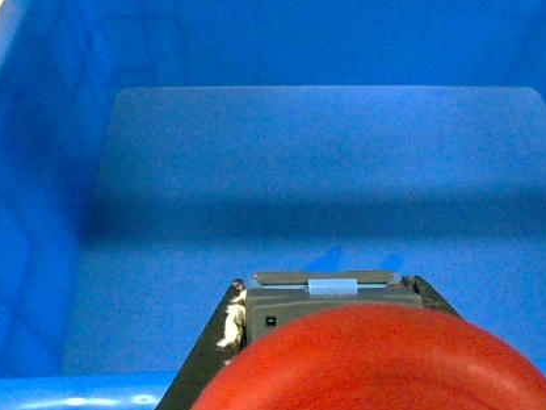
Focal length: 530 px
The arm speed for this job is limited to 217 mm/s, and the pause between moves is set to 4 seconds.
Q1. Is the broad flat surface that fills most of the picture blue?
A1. Yes, it is blue.

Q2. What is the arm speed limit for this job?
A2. 217 mm/s

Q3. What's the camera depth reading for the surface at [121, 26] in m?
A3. Its depth is about 0.399 metres.

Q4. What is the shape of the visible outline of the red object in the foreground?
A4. Its visible outline is a rounded arch.

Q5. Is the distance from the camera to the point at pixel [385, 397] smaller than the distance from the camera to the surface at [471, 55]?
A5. yes

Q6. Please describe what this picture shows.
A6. The picture shows a blue, flat-bottomed enclosure with raised sides, with a smooth red object and a black and grey part in the foreground.

